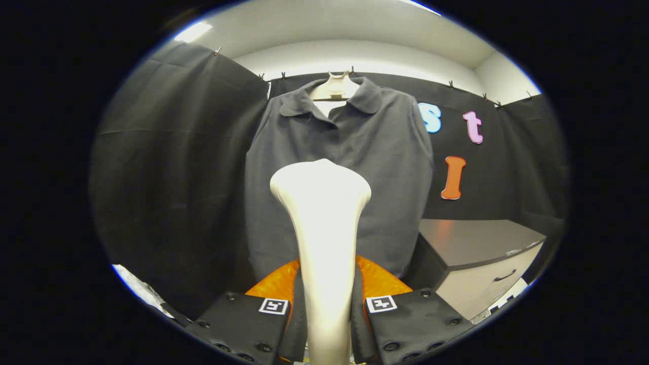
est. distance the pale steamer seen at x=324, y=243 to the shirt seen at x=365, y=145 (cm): 30.4
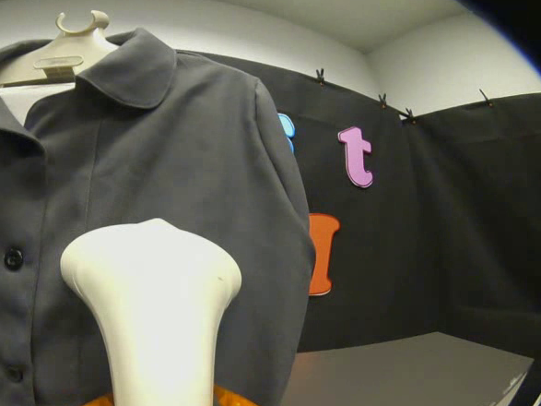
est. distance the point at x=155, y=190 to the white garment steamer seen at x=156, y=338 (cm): 14.8
